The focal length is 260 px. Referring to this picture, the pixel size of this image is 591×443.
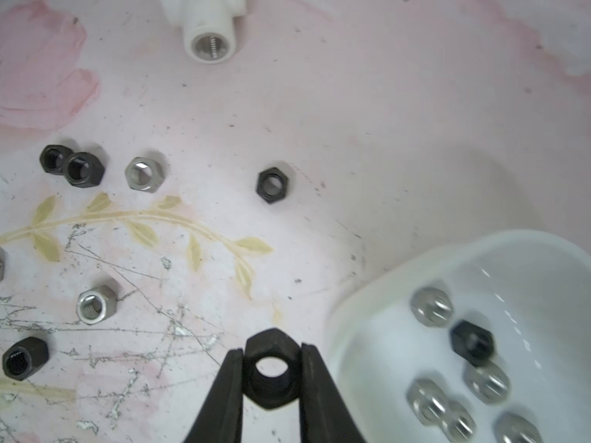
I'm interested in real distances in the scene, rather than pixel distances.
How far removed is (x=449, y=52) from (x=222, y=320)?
27.8cm

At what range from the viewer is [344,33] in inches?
8.77

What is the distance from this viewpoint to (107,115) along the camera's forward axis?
0.200m

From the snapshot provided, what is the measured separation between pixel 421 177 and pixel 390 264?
0.070 metres

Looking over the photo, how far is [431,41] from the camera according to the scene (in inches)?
9.00

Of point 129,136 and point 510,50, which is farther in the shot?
point 510,50

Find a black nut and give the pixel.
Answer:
(267,373)

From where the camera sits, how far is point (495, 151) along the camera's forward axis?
8.94 inches

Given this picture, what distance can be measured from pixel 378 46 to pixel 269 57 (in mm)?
92

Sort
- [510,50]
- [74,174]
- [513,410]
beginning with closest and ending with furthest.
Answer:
[74,174] < [513,410] < [510,50]

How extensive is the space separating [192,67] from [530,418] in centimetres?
36.6

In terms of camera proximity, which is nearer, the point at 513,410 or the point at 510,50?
the point at 513,410

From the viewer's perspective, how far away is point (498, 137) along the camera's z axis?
22.8cm

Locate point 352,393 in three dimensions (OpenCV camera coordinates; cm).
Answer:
(4.2, 12.1, 20.4)

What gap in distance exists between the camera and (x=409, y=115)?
22.3cm

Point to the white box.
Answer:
(367, 295)

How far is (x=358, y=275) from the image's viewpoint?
0.210 m

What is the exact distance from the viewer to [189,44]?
18.7 cm

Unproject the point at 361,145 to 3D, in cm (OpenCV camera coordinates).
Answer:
(5.3, -5.8, 21.7)
